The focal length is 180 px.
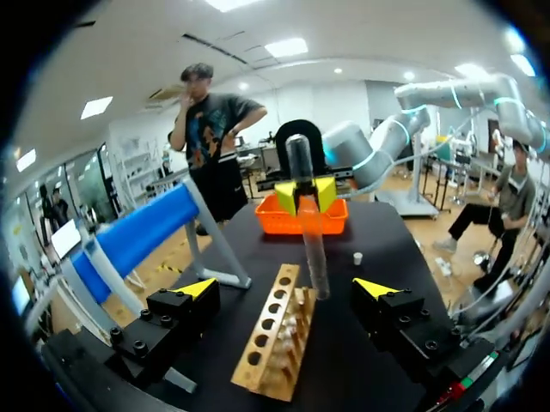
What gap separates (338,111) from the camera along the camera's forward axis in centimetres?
438.4

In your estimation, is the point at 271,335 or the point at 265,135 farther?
the point at 265,135

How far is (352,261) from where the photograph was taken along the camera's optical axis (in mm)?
441

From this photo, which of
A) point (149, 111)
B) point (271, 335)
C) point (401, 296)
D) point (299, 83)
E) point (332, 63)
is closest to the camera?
point (401, 296)

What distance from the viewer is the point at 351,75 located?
138.80 inches

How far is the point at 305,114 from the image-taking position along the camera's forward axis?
4.606 metres

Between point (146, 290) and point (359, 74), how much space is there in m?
5.841

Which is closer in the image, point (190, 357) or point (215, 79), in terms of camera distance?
point (190, 357)

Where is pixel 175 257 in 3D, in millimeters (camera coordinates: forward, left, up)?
(1875, 1295, -507)

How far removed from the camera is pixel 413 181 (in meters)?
1.991

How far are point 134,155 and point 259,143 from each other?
3.241 m

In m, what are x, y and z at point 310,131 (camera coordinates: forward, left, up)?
(0.236, -0.038, 0.117)

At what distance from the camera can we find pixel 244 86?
12.530ft

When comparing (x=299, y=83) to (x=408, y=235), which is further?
(x=299, y=83)

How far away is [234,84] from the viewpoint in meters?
3.491

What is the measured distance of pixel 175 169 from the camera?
14.911 feet

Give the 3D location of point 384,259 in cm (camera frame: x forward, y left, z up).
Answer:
(41.9, -26.5, -11.8)

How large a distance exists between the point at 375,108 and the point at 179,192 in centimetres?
559.7

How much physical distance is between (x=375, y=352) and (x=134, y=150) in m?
5.085

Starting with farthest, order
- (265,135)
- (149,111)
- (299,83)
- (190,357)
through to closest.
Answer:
(265,135)
(299,83)
(149,111)
(190,357)

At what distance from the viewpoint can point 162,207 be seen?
261 mm

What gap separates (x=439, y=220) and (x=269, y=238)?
235.5cm

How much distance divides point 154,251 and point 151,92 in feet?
10.128
